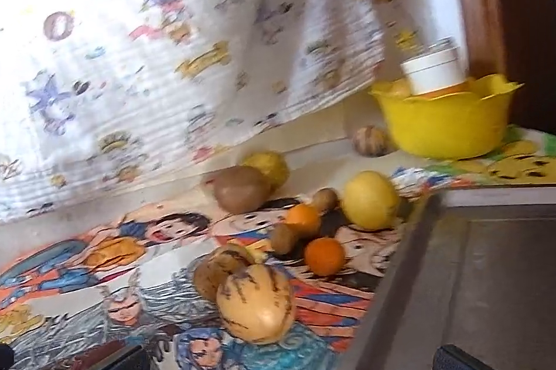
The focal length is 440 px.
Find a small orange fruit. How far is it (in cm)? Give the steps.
Pixel: (323, 253)
Endpoints: (319, 237), (330, 276)
Apparent size = √((330 - 319)² + (276 - 237)²) = 41 px
Physical size ≈ 3.3 cm
Distance from the camera = focal length × physical size / apparent size = 440 × 3.3 / 41 = 35.4 cm
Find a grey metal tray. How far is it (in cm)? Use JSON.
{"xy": [541, 279], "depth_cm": 28.8}
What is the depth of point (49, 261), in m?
0.46
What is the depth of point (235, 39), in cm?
49.0
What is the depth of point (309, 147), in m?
0.64
